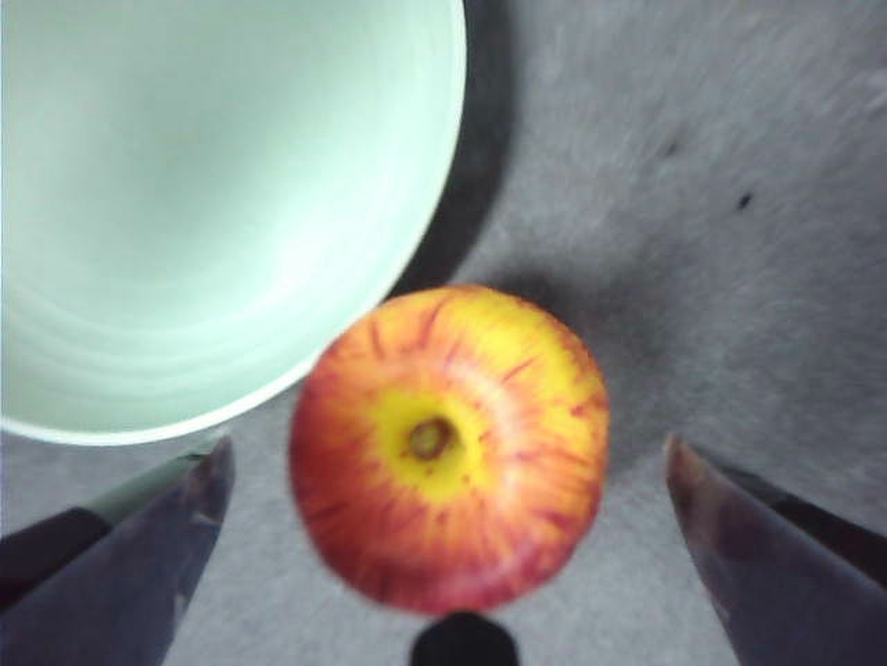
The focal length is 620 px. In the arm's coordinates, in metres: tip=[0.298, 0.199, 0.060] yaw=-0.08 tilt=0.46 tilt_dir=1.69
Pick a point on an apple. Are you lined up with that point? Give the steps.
Apple: pixel (446, 447)
Where the gripper would land: (454, 451)
Offset right in the picture: about -0.001 m
Offset up in the picture: about 0.002 m
Picture right, in the arm's axes = (cos(yaw), sin(yaw)) = (cos(-0.08), sin(-0.08)) = (0.997, -0.080)
Picture up, in the arm's axes = (-sin(yaw), cos(yaw)) = (0.080, 0.997)
Move = offset right * picture right + offset up * picture up = -0.001 * (0.997, -0.080) + 0.002 * (0.080, 0.997) = (-0.001, 0.002) m
Goal = tip + move = (0.298, 0.199) + (-0.001, 0.002) = (0.297, 0.201) m
Length of the move = sqrt((-0.001)^2 + 0.002^2) = 0.002 m
Lined up (within 0.02 m)? 0.002 < 0.02, so yes
